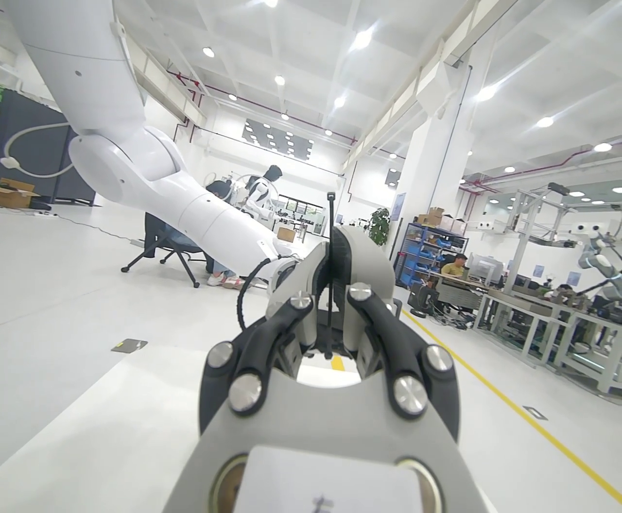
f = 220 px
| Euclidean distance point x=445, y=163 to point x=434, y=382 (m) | 5.96 |
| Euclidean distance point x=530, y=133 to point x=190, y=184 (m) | 7.27 |
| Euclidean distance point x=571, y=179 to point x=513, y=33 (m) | 3.71 |
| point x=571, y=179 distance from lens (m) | 5.20 |
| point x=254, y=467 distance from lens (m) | 0.05 |
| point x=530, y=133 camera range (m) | 5.10 |
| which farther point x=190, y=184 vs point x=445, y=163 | point x=445, y=163 |
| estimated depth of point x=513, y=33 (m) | 3.67 |
